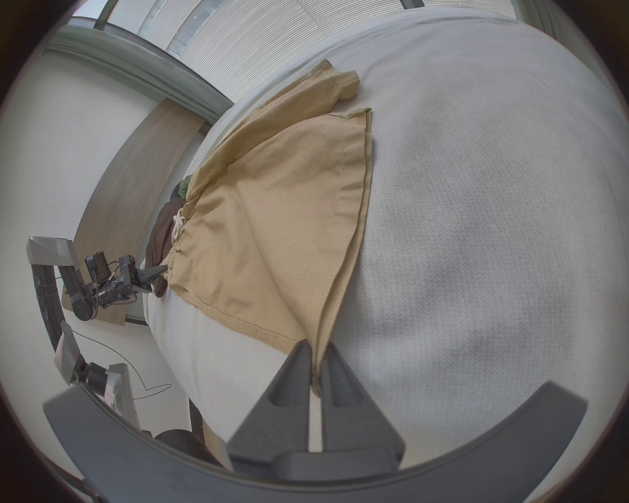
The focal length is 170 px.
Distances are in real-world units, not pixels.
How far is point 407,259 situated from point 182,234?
42.3 centimetres

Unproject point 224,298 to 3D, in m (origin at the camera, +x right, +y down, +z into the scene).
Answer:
(-0.096, 0.050, 0.168)

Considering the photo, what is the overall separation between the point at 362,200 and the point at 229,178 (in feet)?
0.711

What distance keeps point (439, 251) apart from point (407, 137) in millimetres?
92

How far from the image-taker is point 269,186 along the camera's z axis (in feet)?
0.559

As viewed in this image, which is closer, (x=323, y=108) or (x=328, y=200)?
(x=328, y=200)

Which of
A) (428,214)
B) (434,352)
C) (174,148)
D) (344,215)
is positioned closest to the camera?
(434,352)

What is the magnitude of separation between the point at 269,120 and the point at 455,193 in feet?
0.706

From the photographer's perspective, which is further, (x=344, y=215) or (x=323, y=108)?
(x=323, y=108)

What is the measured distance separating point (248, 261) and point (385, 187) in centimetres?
13.7

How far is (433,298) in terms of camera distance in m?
0.074

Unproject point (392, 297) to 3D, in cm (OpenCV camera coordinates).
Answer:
(4.4, 2.5, 8.7)

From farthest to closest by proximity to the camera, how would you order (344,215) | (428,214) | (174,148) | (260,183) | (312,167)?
1. (174,148)
2. (260,183)
3. (312,167)
4. (344,215)
5. (428,214)

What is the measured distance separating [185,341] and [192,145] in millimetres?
1372

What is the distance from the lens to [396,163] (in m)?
0.106

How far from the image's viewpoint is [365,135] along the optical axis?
122 mm

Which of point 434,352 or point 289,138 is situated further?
point 289,138

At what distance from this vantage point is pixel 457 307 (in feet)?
0.214

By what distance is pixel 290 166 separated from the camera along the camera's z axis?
0.503 feet

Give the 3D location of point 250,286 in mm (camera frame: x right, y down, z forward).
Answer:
(-58, 32, 151)

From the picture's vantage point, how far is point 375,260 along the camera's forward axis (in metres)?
0.098

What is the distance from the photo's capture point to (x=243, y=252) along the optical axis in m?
0.169

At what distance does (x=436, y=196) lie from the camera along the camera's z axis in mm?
85
